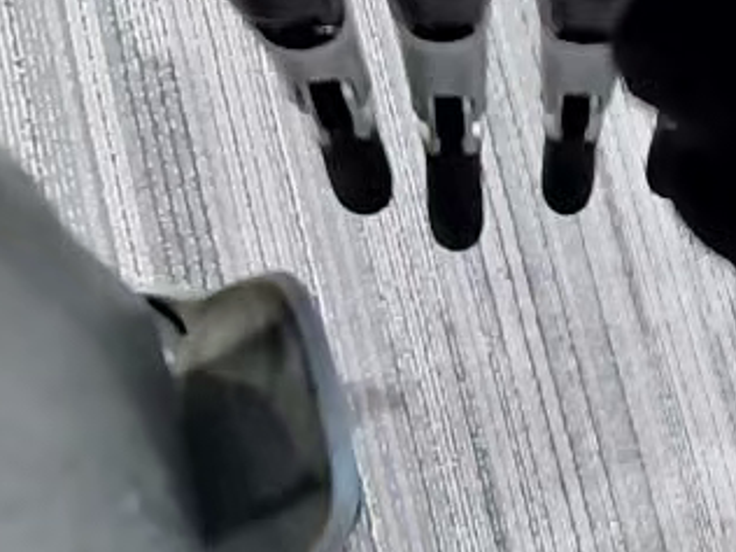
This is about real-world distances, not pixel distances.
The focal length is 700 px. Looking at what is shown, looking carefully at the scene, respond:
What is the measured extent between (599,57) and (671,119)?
8.4 centimetres

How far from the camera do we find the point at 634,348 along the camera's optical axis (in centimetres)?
42.6

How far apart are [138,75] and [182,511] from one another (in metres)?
0.373

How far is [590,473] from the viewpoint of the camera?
1.303 feet

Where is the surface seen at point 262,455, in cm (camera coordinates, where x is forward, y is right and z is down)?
(8.3, -1.2, 2.1)

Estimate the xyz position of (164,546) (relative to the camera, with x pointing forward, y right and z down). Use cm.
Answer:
(8.1, -2.2, 3.0)

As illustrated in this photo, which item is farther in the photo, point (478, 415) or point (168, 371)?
point (478, 415)

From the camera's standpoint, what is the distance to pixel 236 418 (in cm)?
8.7

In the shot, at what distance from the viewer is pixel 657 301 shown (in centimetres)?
43.9

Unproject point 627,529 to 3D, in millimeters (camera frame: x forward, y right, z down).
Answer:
(391, 155, 152)

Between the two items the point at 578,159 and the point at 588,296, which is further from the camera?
the point at 588,296

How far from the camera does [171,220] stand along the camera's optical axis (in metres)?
0.403

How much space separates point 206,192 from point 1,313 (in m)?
0.337

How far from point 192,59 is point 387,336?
0.599 ft

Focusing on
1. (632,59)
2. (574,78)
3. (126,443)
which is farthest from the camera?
(574,78)

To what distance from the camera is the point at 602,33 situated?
125 millimetres

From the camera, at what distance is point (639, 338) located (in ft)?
1.405

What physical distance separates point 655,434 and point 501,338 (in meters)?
0.117

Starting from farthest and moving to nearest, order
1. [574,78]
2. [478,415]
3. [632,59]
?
[478,415] → [574,78] → [632,59]

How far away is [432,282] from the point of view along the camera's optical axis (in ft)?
1.367

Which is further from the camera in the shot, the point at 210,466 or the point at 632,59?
the point at 210,466

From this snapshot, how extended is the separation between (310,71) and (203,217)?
0.862 ft

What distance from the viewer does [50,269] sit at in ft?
0.291
